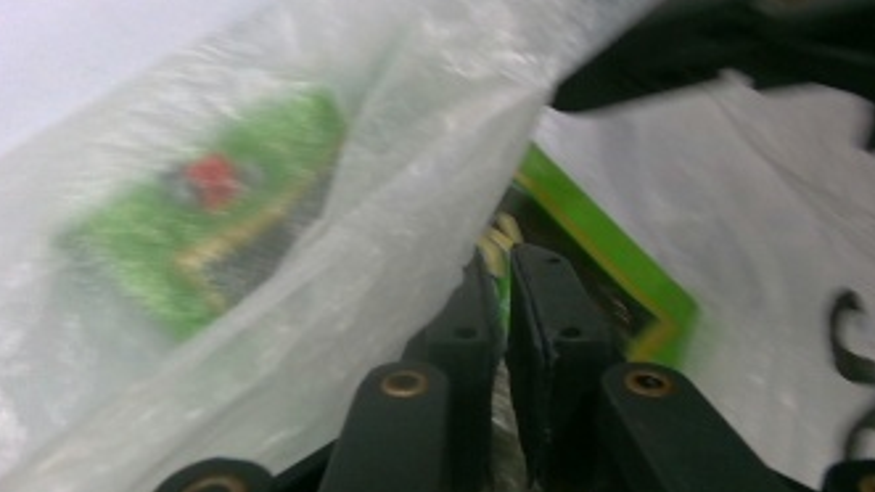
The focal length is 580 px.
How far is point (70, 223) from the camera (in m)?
0.137
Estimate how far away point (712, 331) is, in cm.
18.5
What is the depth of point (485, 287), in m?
0.093
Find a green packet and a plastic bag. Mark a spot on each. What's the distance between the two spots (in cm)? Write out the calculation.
Green packet: at (189, 239), depth ≈ 14.2 cm
Plastic bag: at (54, 400), depth ≈ 10.8 cm
Offset in the image plane ≈ 3.3 cm
Depth offset = 14.2 - 10.8 = 3.4 cm
Straight-line distance = sqrt(offset in the image plane^2 + depth offset^2) = sqrt(3.3^2 + 3.4^2) = 4.7 cm
